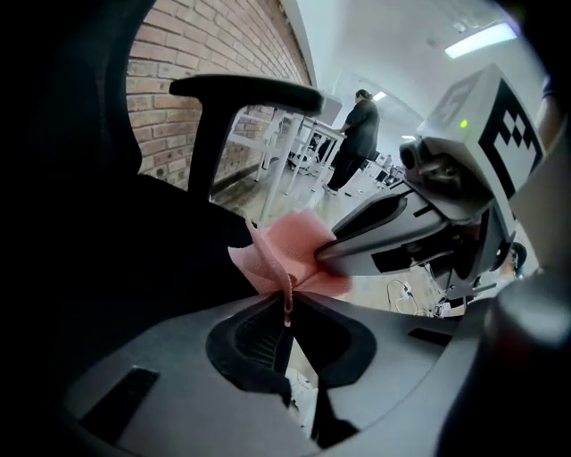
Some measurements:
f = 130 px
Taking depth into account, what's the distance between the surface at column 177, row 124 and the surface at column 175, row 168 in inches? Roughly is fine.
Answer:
8
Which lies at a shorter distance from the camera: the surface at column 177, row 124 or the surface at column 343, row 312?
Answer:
surface at column 343, row 312
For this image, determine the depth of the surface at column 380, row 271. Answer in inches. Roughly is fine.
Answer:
4
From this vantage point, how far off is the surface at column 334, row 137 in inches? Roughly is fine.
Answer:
52
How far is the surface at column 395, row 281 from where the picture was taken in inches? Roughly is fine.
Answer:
37
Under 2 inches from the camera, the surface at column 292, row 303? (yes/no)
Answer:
no
